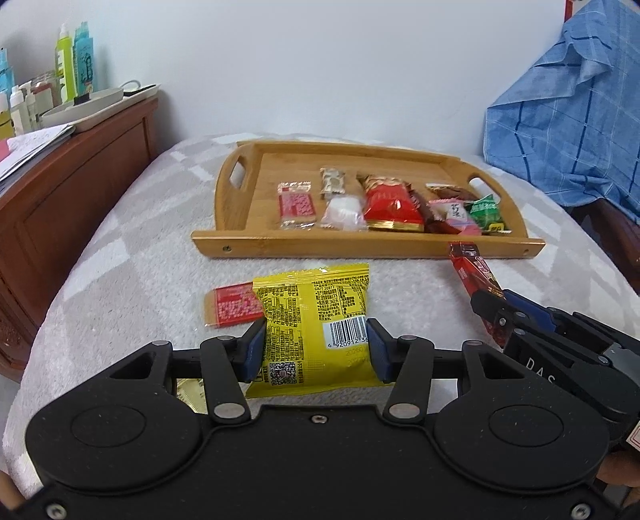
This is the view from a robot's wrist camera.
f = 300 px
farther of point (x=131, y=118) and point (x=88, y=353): point (x=131, y=118)
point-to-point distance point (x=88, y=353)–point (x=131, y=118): 42.0 cm
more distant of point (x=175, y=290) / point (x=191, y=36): point (x=191, y=36)
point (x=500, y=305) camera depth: 17.3 cm
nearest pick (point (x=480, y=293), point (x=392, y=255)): point (x=480, y=293)
